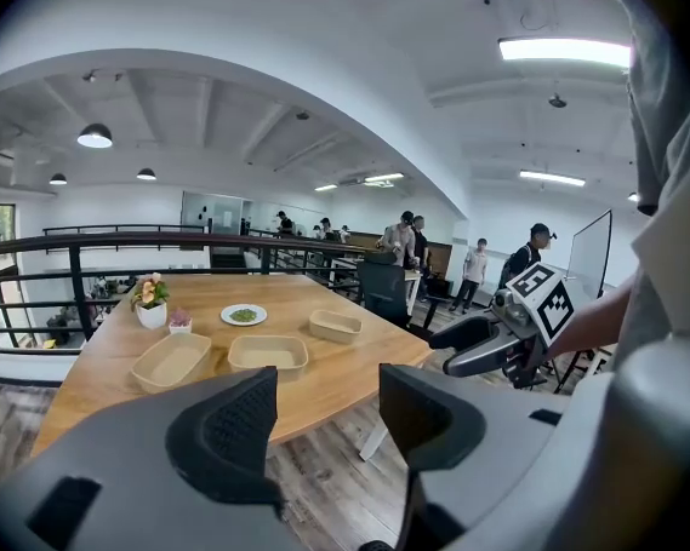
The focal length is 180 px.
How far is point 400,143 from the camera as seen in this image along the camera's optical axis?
1872 mm

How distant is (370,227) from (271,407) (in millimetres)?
5832

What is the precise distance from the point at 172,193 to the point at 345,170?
5456 mm

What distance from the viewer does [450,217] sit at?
4.270 metres

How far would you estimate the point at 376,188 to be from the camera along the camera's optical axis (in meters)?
5.531

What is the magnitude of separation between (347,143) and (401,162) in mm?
2579

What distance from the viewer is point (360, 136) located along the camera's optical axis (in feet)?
5.439

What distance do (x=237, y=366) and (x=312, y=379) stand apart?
164mm

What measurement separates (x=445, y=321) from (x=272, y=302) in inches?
127.69

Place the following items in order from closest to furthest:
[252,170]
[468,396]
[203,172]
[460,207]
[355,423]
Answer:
[468,396], [355,423], [460,207], [203,172], [252,170]

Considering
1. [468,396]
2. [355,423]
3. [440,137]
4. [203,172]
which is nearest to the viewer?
[468,396]

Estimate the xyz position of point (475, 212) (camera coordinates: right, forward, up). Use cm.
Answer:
(318.5, 386.3, 151.2)

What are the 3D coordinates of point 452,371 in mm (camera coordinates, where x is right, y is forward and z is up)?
(131, 191, -114)

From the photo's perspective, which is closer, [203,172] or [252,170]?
[203,172]

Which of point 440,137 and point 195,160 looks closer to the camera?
point 440,137

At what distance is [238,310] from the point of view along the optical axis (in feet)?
1.904

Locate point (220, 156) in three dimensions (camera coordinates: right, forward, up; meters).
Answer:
(-3.742, 4.275, 3.684)

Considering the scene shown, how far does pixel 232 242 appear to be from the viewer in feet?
3.466

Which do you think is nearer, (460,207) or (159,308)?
(159,308)

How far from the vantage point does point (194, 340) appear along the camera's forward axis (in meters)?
0.336

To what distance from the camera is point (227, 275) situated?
3.136 feet

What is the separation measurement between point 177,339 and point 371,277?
1477mm

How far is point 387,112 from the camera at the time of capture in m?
1.651
